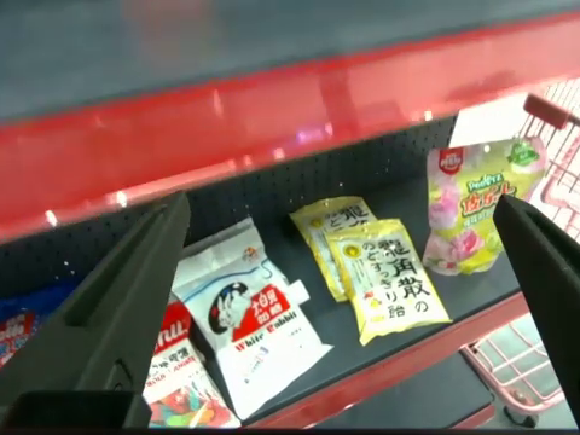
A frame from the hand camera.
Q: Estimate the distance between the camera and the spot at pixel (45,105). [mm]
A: 161
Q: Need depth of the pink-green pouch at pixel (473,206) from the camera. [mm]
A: 529
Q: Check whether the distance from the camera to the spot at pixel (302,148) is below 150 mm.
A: no
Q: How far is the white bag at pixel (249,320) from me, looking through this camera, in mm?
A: 514
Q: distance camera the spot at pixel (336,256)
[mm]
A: 597
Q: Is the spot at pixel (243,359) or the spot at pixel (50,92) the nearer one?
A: spot at pixel (50,92)
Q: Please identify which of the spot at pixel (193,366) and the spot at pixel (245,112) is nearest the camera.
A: spot at pixel (245,112)
